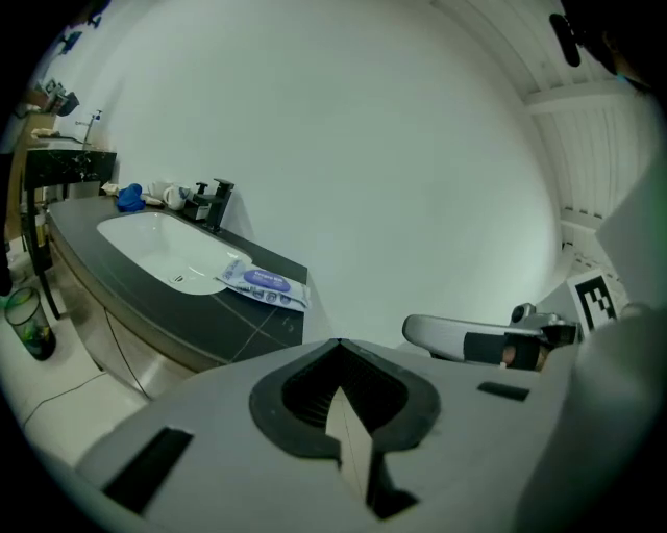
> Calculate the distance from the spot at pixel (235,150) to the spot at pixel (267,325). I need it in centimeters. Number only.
60.7
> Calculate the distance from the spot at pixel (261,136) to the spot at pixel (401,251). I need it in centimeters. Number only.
71.4
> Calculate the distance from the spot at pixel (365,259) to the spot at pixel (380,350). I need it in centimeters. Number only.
57.0
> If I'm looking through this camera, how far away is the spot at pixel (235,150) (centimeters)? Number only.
44.0
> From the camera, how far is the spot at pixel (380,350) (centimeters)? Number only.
9.0
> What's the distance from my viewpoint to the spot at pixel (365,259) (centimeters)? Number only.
64.6
